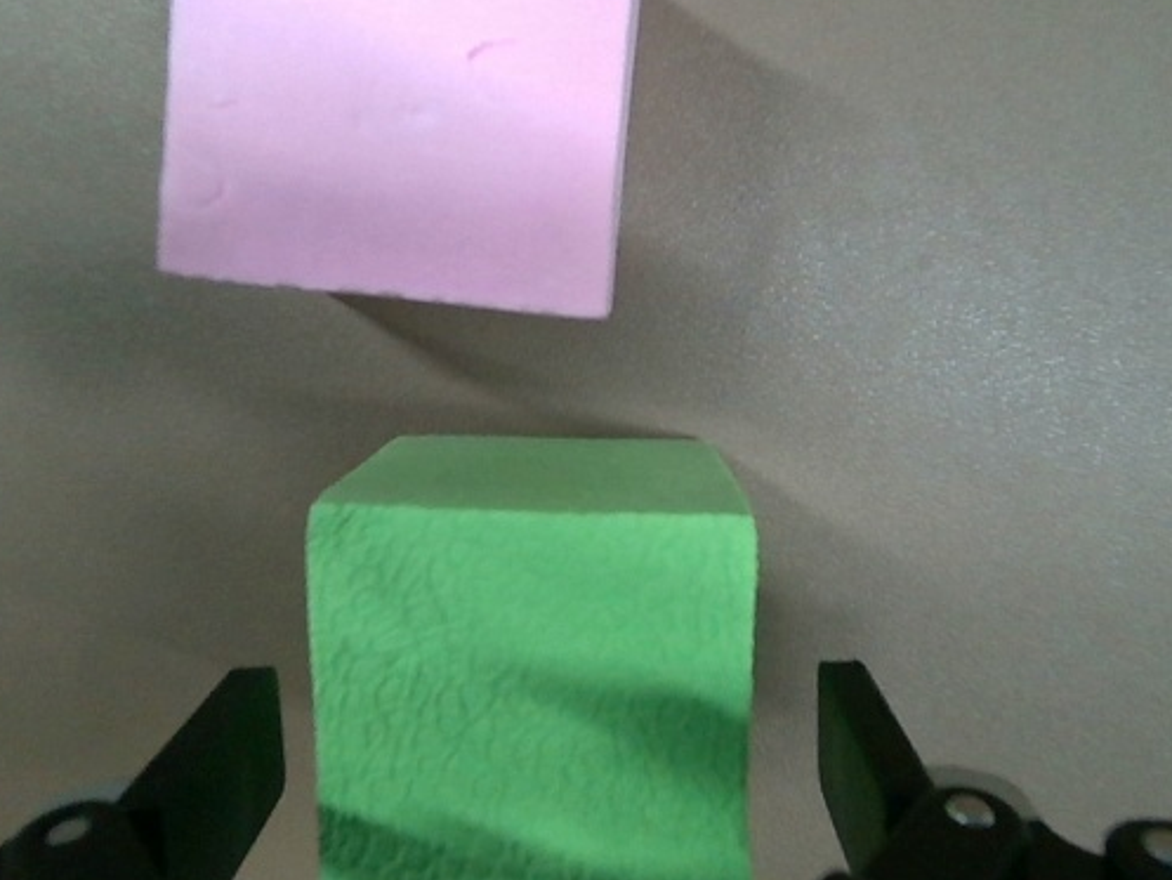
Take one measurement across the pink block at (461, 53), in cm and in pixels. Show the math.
Real size ≈ 6.0 cm
Opposite edges: (170, 28), (631, 68)
Size in pixels = √((631 - 170)² + (68 - 28)²) = 463 px
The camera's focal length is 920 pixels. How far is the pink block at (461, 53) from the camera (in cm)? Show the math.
Distance from the camera = focal length × real size / size in pixels = 920 × 6.0 / 463 = 11.9 cm
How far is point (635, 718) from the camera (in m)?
0.116
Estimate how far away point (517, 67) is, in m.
0.116
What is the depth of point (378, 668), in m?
0.117
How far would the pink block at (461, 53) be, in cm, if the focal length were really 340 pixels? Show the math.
Distance from the camera = focal length × real size / size in pixels = 340 × 6.0 / 463 = 4.4 cm
